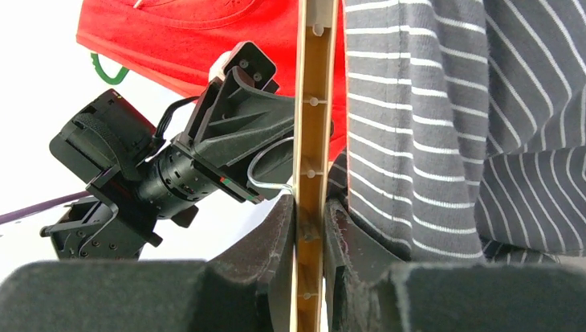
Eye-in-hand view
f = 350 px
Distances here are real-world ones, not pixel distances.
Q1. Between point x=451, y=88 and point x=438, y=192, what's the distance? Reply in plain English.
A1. The actual distance between point x=451, y=88 and point x=438, y=192 is close to 32 mm.

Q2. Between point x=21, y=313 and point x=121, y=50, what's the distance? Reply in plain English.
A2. The actual distance between point x=21, y=313 and point x=121, y=50 is close to 483 mm.

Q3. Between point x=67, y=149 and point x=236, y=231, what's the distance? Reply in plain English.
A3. The actual distance between point x=67, y=149 and point x=236, y=231 is close to 514 mm.

